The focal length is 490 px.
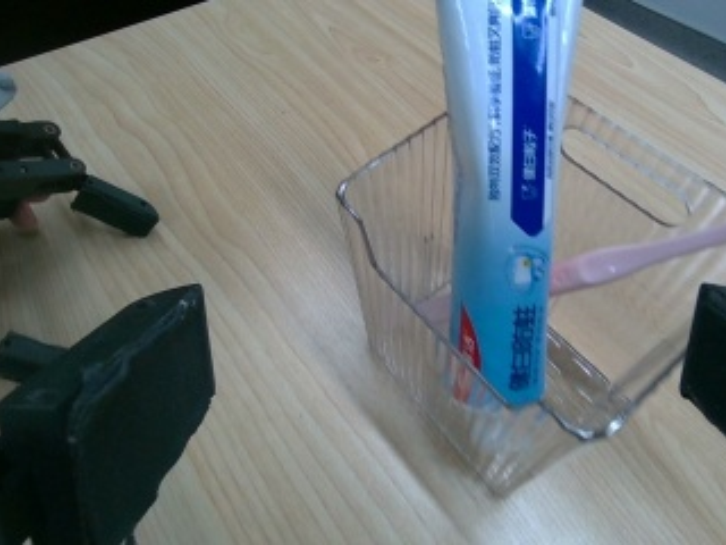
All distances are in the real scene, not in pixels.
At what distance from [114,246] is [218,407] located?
0.404 feet

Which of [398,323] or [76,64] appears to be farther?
[76,64]

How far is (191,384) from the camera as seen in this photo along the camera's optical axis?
0.277ft

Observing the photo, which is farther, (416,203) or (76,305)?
(76,305)

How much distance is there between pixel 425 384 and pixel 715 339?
0.132 m

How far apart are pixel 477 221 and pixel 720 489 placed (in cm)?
16.5

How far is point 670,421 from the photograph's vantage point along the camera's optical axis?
21.7 cm

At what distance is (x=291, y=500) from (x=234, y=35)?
367 millimetres

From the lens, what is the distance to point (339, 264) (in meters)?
0.278

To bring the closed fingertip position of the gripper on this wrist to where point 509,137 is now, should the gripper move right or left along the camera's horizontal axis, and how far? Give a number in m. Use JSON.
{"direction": "right", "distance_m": 0.027}

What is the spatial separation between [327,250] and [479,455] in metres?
0.142

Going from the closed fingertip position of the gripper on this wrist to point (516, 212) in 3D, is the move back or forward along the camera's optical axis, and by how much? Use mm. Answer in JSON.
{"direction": "forward", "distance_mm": 41}

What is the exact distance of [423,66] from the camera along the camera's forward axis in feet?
1.250

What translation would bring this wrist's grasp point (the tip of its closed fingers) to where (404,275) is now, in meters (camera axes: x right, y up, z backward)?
(0.002, 0.005, -0.119)

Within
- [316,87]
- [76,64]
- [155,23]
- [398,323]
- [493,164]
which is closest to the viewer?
[493,164]

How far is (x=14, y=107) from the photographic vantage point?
374 millimetres

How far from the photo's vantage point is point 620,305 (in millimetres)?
201

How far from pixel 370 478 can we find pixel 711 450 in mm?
153

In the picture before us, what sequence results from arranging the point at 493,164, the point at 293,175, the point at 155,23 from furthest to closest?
1. the point at 155,23
2. the point at 293,175
3. the point at 493,164

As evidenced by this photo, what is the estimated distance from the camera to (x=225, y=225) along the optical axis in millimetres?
298

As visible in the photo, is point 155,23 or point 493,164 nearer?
point 493,164

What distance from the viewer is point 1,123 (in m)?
0.248

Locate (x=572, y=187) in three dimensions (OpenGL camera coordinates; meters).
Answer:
(0.084, 0.034, -0.190)

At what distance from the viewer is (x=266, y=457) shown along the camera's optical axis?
222 mm

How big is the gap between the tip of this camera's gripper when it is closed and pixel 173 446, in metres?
0.061

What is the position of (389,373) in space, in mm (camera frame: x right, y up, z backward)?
(13, -49, -240)

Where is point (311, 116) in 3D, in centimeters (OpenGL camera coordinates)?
(-3.5, 11.0, -35.2)
